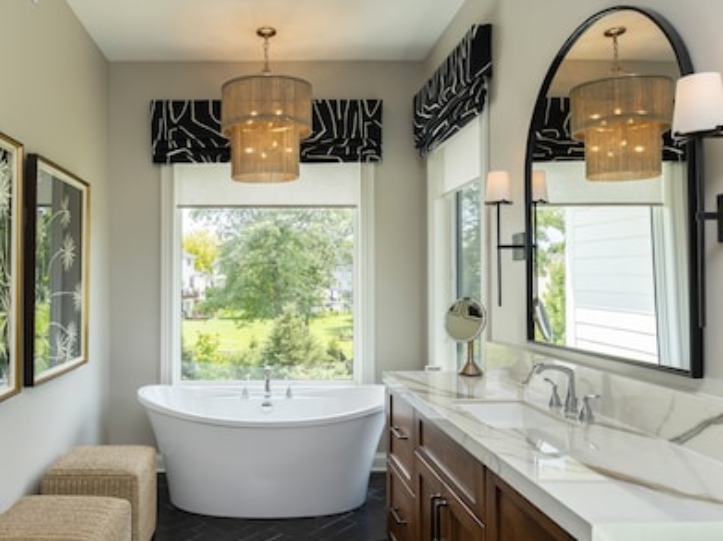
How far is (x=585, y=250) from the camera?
2.33 m

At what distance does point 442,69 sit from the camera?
3.83 metres

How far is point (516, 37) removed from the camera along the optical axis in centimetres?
303

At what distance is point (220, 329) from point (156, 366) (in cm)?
53

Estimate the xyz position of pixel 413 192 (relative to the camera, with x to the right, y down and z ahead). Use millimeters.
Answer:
(344, -537, 4518)

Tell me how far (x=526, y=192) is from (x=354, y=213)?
1852 millimetres

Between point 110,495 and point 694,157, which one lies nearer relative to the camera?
point 694,157

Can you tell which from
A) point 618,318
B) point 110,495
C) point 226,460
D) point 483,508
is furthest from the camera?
point 226,460

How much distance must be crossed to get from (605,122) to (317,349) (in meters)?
2.77

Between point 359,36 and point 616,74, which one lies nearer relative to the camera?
point 616,74

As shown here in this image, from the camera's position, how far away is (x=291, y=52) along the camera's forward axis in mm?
4242

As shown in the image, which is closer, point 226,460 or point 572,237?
point 572,237

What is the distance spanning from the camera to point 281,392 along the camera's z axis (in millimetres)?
4298

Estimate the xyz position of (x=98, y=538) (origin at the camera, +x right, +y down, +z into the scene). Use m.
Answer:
(-0.90, 0.93, 1.99)

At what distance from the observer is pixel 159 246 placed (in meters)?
4.26

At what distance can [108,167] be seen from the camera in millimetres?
4192

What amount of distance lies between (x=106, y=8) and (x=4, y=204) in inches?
64.1

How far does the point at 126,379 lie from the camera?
13.7 feet

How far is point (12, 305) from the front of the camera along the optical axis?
246 centimetres

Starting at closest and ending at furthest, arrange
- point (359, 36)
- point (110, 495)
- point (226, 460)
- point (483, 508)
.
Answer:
point (483, 508)
point (110, 495)
point (226, 460)
point (359, 36)

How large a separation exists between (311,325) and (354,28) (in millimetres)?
1973

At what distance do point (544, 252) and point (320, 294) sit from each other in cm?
213

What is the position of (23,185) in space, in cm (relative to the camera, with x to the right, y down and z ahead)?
(-151, -38, 264)
